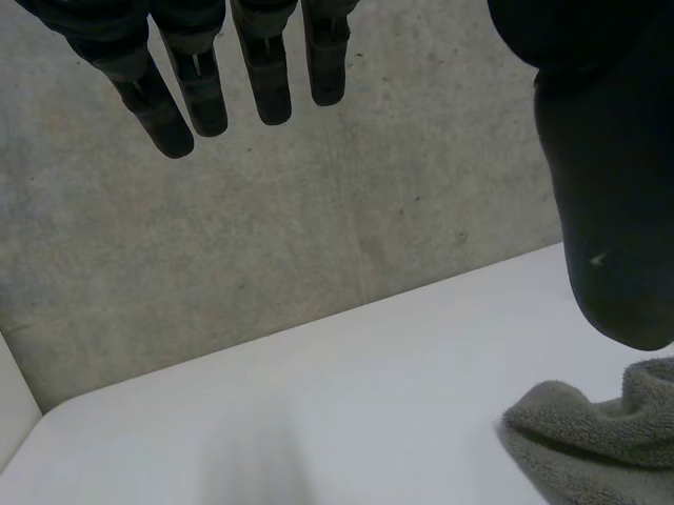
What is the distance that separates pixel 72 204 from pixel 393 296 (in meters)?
0.548

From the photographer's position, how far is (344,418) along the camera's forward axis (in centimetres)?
49.0

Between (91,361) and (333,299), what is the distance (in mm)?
412

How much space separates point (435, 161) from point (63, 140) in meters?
0.591

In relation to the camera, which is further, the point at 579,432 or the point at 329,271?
the point at 329,271

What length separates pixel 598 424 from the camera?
0.341 meters

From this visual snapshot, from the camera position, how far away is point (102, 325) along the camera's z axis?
0.658 m

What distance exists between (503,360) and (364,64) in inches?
19.72

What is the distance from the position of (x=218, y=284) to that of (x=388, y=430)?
1.240 ft

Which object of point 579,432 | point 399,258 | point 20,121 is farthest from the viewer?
point 399,258

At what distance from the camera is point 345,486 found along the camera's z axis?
393mm

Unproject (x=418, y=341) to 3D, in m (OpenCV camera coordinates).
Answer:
(0.119, 0.127, 0.612)

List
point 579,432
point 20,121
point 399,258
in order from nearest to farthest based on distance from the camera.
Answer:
point 579,432, point 20,121, point 399,258

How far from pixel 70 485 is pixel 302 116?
587mm

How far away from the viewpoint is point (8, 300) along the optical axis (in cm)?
61.5

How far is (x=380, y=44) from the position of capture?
26.56 inches

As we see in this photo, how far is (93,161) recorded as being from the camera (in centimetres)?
60.3

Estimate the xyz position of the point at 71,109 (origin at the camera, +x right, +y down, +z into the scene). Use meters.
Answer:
(-0.379, -0.208, 0.581)

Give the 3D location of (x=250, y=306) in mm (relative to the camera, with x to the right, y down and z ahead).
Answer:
(-152, 88, 715)

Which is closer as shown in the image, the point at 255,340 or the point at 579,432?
the point at 579,432

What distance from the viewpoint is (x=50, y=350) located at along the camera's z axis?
646 mm

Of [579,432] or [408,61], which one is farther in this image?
[408,61]

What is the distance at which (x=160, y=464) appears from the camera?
1.562ft
